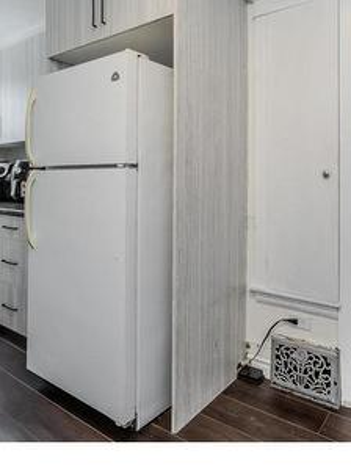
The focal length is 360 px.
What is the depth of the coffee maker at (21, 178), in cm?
299.8
